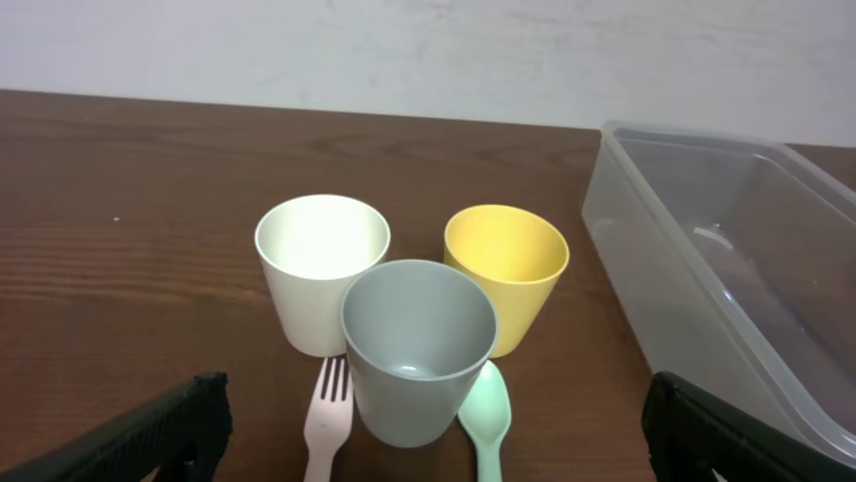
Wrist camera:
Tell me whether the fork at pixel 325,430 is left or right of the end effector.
Left.
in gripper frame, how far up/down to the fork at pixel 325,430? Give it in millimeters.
Down by 129 millimeters.
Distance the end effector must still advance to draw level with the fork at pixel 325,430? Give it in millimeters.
100 millimeters.
